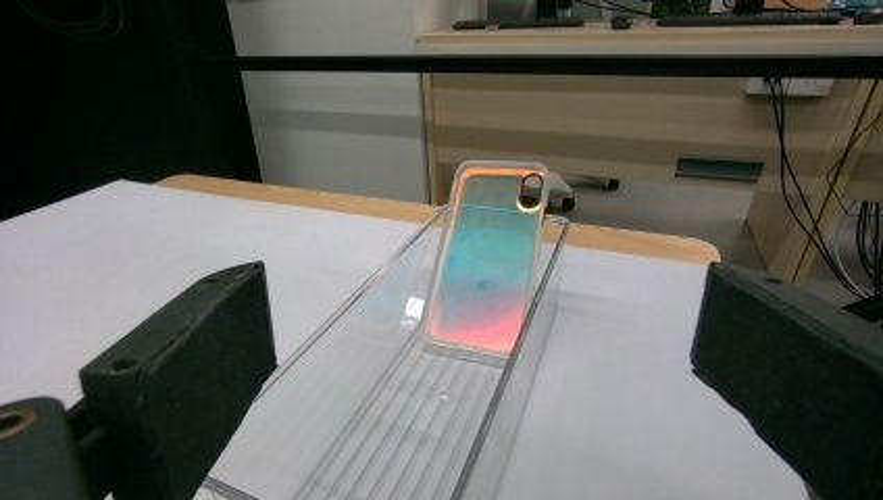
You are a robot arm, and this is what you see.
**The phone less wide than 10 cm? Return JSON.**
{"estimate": true}

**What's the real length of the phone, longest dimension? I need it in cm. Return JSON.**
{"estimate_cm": 14.2}

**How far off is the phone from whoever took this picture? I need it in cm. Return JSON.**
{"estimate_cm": 33.2}

